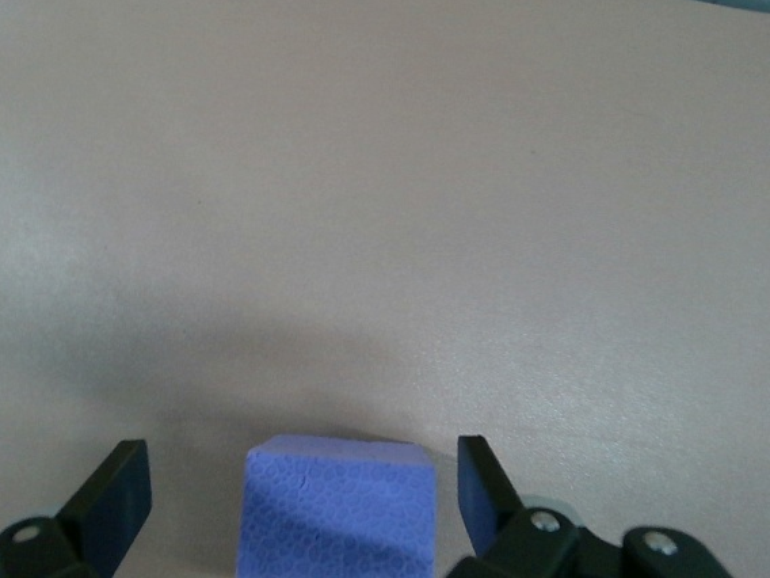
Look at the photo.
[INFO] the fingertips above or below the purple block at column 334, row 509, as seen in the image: above
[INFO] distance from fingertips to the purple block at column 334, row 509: 0.8 inches
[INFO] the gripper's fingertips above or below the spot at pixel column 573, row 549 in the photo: above
